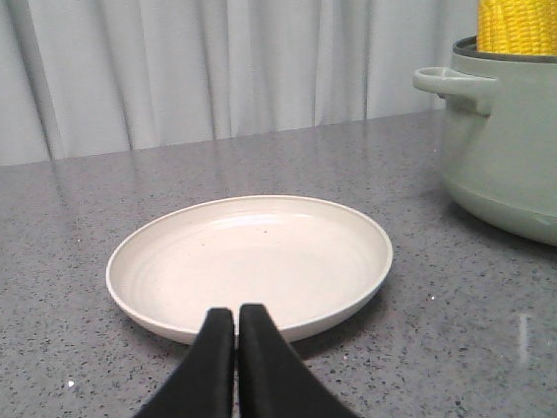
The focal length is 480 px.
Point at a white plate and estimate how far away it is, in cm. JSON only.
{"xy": [249, 257], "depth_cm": 36.4}
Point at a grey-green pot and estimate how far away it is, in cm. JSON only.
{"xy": [512, 149], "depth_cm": 32.4}
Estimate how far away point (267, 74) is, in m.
0.73
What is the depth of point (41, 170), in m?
0.67
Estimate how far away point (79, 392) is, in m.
0.26
